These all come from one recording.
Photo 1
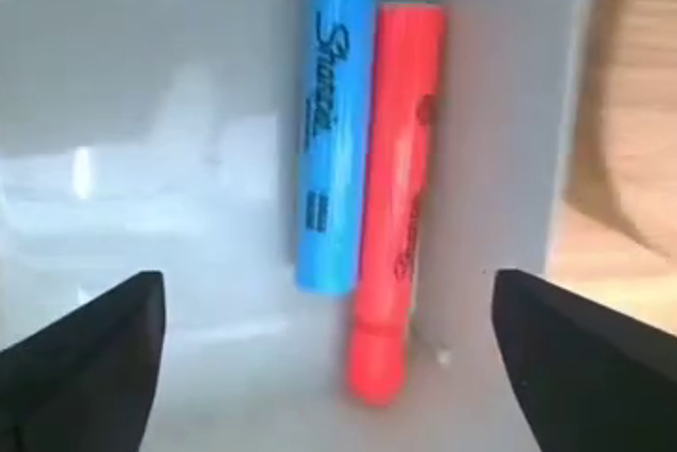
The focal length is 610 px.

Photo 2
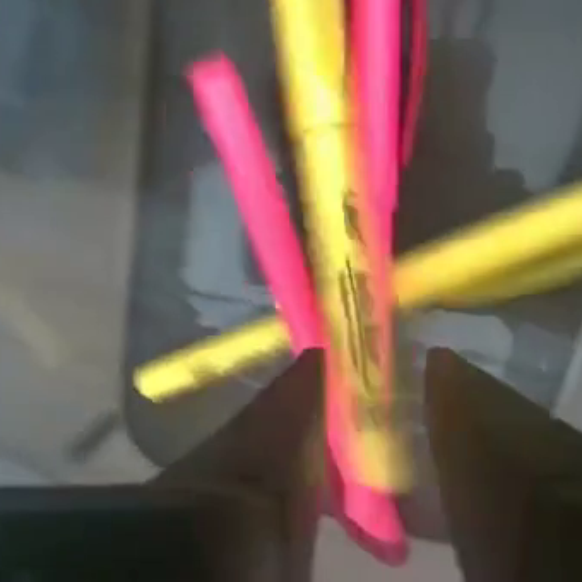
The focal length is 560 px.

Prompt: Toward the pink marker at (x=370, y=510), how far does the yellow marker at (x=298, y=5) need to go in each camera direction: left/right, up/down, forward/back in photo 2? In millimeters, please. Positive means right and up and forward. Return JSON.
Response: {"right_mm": 17, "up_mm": -115, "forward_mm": 12}

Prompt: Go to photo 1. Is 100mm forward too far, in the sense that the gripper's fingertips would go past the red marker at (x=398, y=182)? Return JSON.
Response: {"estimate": true}

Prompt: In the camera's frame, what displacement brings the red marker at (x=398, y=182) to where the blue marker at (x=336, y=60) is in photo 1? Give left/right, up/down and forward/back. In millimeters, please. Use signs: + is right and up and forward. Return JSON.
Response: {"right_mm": -18, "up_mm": 29, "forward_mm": -14}

